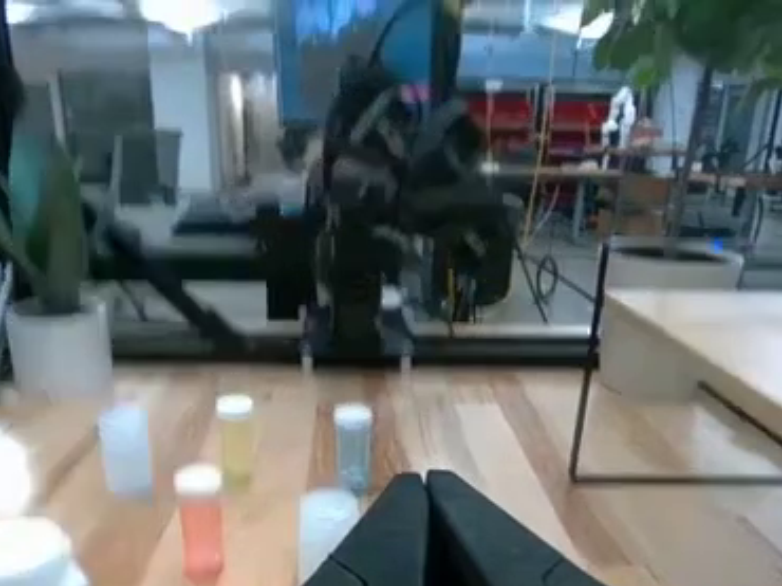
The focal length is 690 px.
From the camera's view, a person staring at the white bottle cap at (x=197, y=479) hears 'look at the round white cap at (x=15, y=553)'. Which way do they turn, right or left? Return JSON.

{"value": "left"}

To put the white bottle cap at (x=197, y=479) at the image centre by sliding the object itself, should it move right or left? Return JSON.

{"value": "right"}

